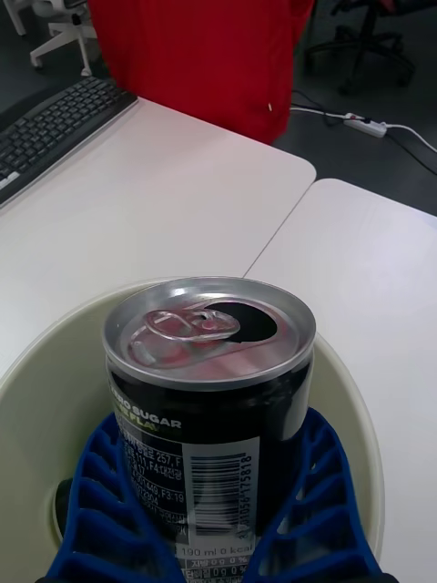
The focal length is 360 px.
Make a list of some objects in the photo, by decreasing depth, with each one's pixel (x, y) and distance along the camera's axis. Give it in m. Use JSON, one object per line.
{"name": "black office chair", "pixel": [390, 46], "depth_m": 2.266}
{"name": "white power strip", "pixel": [370, 127], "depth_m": 1.886}
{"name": "red cloth", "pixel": [228, 64], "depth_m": 0.628}
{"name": "black keyboard", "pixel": [35, 141], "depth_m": 0.627}
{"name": "white plastic bin", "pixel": [55, 393], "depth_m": 0.246}

